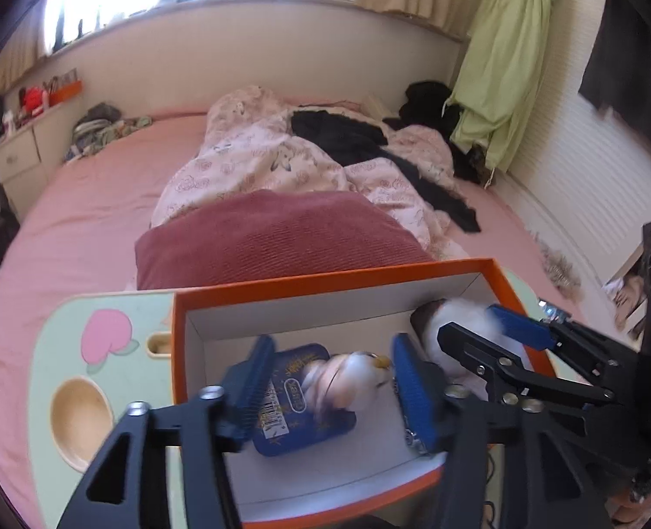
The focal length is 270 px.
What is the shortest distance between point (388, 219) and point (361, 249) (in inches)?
3.85

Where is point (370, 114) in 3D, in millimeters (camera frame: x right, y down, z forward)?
(195, -675, 1056)

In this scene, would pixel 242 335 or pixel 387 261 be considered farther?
pixel 387 261

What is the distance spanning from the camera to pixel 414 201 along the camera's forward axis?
0.509 m

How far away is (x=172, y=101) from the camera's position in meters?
0.884

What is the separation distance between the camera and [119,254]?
1.496ft

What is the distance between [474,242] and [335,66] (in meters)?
0.947

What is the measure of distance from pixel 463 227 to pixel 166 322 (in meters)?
0.705

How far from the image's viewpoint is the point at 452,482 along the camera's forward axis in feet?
0.128

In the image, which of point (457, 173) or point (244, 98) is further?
point (457, 173)

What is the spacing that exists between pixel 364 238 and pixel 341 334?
4.84 inches

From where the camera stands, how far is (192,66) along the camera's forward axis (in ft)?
2.619

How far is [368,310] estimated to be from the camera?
0.196 m

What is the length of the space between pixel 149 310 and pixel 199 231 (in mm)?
110

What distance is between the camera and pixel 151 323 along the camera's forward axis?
0.178 meters

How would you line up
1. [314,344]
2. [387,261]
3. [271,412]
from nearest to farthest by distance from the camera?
[271,412]
[314,344]
[387,261]

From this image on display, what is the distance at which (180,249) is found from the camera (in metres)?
0.247

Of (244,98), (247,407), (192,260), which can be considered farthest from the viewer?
(244,98)

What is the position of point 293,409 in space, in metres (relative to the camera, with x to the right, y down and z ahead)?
(-0.020, 0.086, 0.141)

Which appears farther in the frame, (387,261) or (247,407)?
(387,261)

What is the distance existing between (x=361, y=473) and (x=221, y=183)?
17.39 inches

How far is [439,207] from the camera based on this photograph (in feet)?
2.147

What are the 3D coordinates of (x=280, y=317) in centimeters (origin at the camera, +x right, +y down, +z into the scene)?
(-2.9, 3.4, 17.1)
